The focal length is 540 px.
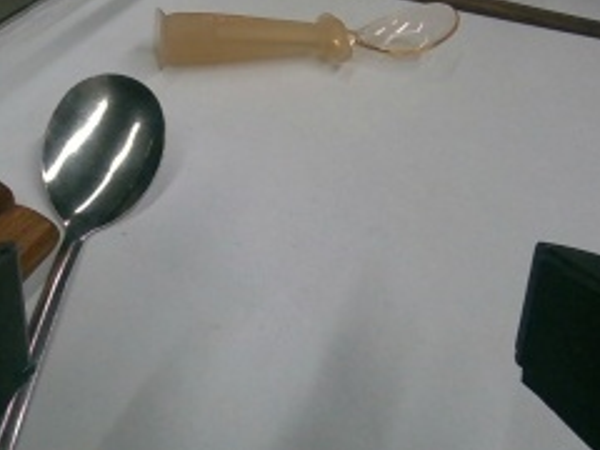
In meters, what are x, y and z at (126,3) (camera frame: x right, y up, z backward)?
(-0.076, 0.097, -0.229)

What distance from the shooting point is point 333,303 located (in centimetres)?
15.8

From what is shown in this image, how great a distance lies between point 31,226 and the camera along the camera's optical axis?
0.138 m

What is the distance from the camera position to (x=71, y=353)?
129 mm

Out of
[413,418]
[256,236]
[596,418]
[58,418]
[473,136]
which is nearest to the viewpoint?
[596,418]

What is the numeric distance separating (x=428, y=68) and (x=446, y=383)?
14.7cm

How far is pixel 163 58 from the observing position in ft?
0.661

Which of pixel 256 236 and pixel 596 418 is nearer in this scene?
pixel 596 418

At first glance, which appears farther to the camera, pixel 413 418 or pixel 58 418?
pixel 413 418

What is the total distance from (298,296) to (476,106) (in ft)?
0.419

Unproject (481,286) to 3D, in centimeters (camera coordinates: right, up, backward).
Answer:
(5.4, -1.9, -17.5)

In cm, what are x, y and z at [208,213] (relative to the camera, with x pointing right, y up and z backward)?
(-2.9, 0.4, -16.8)

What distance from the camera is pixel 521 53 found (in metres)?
0.271

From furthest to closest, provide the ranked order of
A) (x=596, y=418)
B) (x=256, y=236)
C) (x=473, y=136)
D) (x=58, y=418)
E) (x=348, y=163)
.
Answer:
(x=473, y=136) → (x=348, y=163) → (x=256, y=236) → (x=58, y=418) → (x=596, y=418)

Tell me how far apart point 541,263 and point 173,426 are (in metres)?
0.087

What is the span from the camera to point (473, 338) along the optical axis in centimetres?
16.2

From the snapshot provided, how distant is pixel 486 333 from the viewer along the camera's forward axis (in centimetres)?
16.5

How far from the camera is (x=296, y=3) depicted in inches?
10.19

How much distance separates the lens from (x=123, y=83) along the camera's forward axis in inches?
6.47

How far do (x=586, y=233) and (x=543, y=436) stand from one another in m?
0.081

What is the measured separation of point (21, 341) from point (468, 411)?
11.4 centimetres

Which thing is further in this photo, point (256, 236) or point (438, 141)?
point (438, 141)

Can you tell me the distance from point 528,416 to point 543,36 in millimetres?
206
